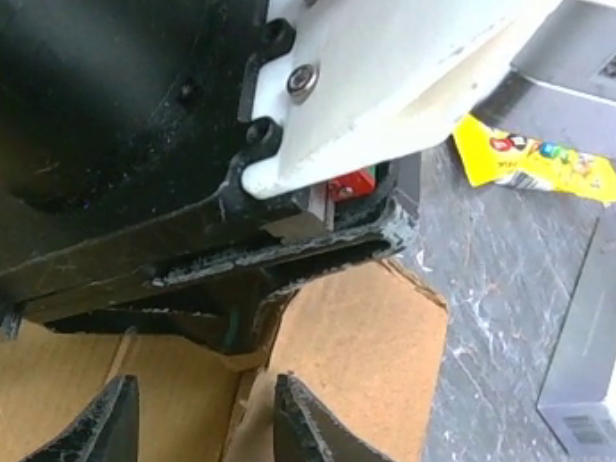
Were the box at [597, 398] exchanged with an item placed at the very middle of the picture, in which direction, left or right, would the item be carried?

right

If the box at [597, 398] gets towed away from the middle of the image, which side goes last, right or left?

left

